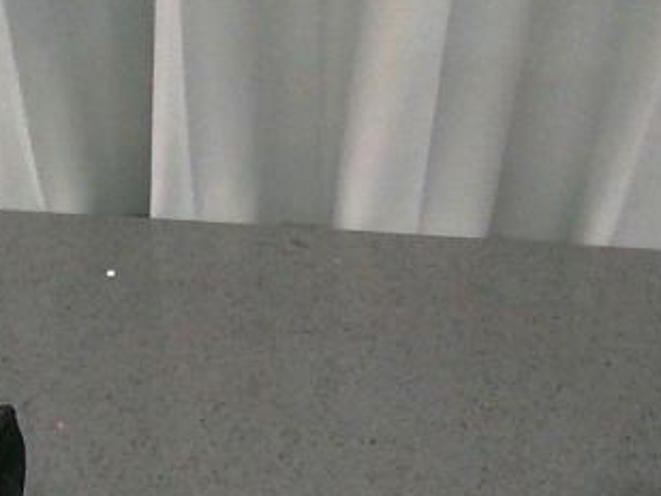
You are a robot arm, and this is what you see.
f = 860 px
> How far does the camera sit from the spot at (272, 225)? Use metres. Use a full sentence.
The spot at (272, 225) lies at roughly 0.692 m from the camera.
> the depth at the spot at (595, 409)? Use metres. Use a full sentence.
The camera is separated from the spot at (595, 409) by 0.514 m.
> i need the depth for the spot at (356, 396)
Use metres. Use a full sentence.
From the lens, the spot at (356, 396) is about 0.511 m away.
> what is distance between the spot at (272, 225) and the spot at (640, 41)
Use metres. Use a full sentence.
The segment joining the spot at (272, 225) and the spot at (640, 41) has a length of 0.303 m.
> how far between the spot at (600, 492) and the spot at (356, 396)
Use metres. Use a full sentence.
As the crow flies, the spot at (600, 492) to the spot at (356, 396) is 0.145 m.
